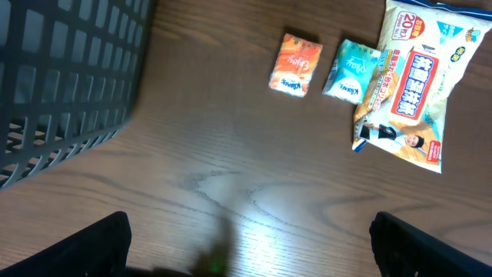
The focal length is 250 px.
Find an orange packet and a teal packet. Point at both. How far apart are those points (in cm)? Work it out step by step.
Orange packet: pixel (296, 65), depth ≈ 33.2 cm
Teal packet: pixel (351, 71), depth ≈ 32.6 cm
Difference in the image plane ≈ 7.2 cm
Depth difference = 33.2 − 32.6 = 0.6 cm
Total distance = √(difference in the image plane² + depth difference²) = √(7.2² + 0.6²) = 7.2 cm
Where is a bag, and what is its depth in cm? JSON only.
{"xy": [410, 97], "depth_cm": 32.3}
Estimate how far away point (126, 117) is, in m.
0.36
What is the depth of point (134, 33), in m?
0.30
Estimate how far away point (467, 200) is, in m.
0.38
